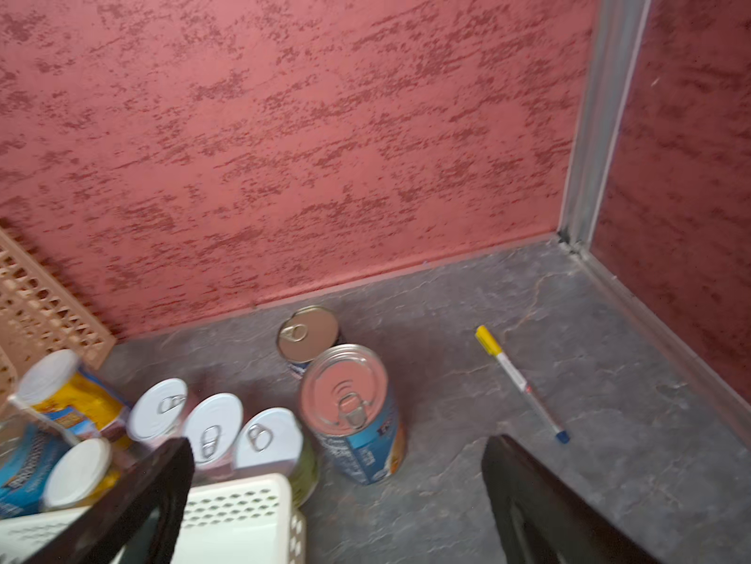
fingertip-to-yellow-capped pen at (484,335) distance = 35.7 cm
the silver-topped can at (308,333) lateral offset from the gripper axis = left: 2.9 cm
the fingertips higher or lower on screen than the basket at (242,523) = higher
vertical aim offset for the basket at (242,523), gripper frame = down: 27.3 cm
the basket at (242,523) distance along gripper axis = 12.3 cm
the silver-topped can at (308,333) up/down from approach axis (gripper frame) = down: 12.3 cm
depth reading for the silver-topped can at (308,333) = 35.3 cm
